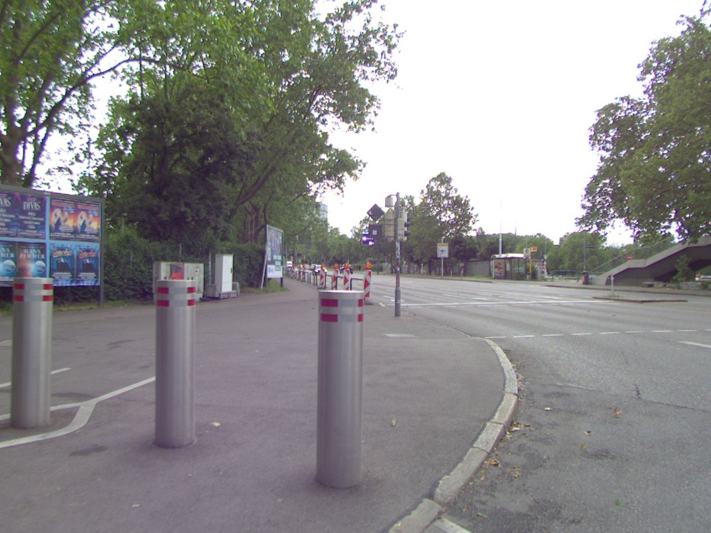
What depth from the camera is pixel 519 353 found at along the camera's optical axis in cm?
930

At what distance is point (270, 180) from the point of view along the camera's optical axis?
2610cm

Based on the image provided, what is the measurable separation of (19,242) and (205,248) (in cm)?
975

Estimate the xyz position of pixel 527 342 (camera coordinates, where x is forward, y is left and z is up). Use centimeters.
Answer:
(1070, -336, -143)

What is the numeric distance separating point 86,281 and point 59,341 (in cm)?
778

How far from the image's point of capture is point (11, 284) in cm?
1418

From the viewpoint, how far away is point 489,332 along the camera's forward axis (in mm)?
12208

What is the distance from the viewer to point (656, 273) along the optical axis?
42.3m

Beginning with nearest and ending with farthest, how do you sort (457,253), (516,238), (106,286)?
(106,286) < (516,238) < (457,253)

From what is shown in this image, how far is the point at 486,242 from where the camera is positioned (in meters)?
65.7

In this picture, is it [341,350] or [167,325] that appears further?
[167,325]

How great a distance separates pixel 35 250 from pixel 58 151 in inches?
796

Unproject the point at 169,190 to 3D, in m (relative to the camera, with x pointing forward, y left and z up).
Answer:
(21.84, 7.82, 3.08)

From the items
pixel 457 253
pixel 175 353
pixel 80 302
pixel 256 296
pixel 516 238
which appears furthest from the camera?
pixel 457 253

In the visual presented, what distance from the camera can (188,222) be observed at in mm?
23450

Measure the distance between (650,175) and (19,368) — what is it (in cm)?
3725

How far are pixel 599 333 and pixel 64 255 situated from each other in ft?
48.1

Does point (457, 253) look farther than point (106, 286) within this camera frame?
Yes

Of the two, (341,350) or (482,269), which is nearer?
(341,350)

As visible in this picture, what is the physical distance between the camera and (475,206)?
76.7 meters

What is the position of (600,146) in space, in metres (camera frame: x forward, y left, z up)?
(49.01, -21.59, 10.27)

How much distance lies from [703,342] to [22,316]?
15.4 metres

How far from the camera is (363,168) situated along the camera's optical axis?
3936 centimetres
